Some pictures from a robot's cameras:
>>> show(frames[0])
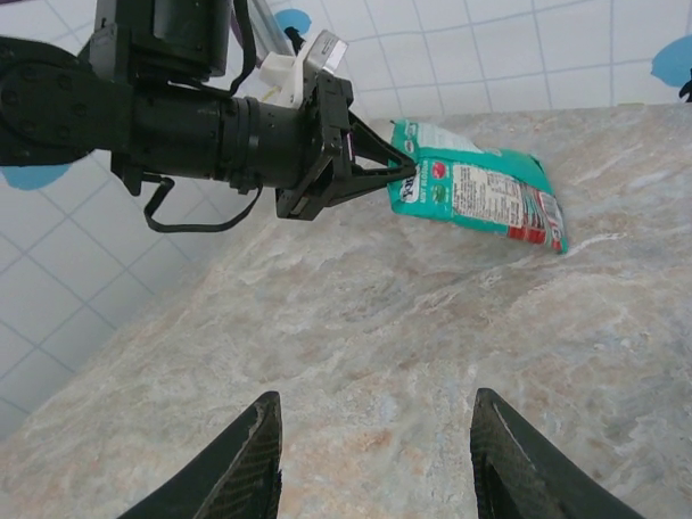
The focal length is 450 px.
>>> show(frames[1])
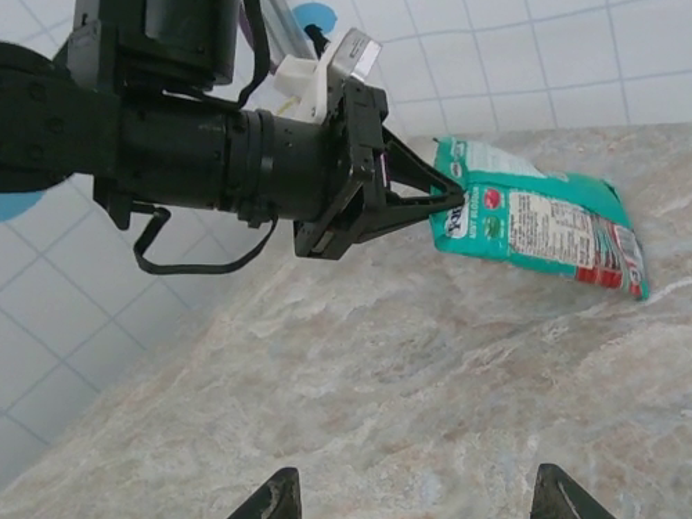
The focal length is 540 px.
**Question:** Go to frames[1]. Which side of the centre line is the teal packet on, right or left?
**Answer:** right

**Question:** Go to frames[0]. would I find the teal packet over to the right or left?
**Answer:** right

